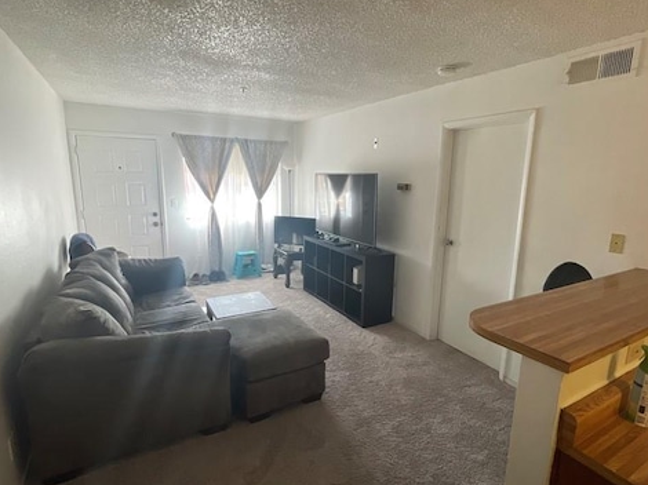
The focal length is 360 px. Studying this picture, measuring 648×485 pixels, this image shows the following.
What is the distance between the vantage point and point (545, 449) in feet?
3.26

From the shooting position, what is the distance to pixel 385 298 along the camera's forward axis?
3.85m

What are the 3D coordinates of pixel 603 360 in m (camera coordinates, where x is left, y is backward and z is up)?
(-0.87, -1.09, -0.37)

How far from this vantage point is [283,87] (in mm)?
3414

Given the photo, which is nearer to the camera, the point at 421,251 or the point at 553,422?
the point at 553,422

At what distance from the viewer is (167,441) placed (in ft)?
6.98

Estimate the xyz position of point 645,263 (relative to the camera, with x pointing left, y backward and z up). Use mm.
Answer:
(-1782, -1927, -118)

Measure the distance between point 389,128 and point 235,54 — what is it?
1.84 metres

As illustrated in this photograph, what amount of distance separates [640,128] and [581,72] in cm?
50

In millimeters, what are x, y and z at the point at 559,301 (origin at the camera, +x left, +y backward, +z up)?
(-911, -1363, -226)

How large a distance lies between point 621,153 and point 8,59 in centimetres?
367

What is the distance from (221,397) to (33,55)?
2.76 metres

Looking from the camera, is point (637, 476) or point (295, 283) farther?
point (295, 283)

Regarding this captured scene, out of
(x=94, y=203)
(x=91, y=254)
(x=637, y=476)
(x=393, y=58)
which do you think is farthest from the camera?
(x=94, y=203)

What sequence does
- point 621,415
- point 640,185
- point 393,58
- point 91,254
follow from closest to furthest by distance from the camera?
1. point 621,415
2. point 640,185
3. point 393,58
4. point 91,254

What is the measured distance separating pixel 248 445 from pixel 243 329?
75 centimetres

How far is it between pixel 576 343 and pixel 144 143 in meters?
5.27

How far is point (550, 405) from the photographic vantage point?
3.19 ft

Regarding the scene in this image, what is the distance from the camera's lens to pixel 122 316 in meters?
2.48

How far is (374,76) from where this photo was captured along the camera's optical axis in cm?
295

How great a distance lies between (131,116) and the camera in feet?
15.9

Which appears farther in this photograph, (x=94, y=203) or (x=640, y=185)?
(x=94, y=203)

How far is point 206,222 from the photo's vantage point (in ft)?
18.1
